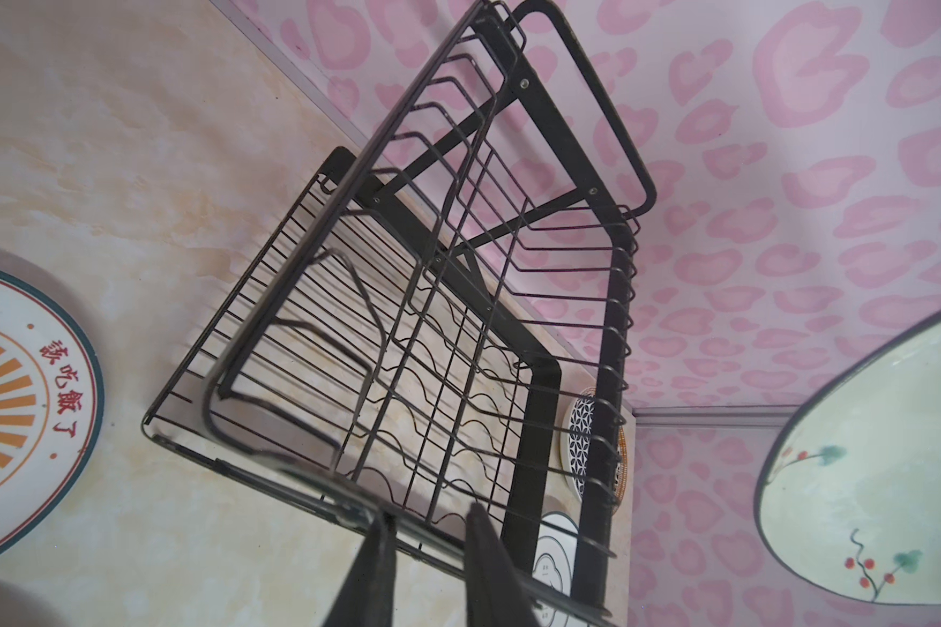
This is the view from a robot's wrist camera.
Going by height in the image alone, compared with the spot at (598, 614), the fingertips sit higher.
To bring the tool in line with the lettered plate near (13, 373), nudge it left.
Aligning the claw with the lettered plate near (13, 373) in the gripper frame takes 26.6 centimetres left and 4.4 centimetres down.
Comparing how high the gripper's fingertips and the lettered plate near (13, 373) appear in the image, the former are lower.
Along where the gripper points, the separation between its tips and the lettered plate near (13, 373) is 12.9 centimetres.
